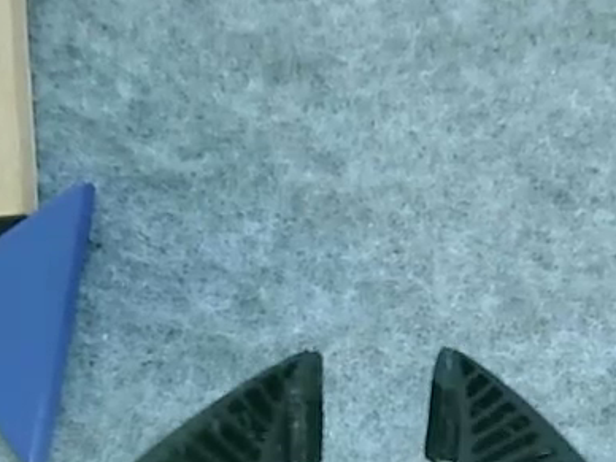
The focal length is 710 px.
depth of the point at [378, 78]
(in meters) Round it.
That's 0.17 meters.
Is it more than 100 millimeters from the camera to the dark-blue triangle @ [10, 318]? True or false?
true
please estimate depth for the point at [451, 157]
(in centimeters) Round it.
Roughly 17 centimeters.
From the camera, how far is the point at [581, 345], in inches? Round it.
The camera is 7 inches from the point at [581, 345].
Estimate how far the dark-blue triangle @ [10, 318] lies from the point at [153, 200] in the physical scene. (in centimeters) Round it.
Looks like 4 centimeters.
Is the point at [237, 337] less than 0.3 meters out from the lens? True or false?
true
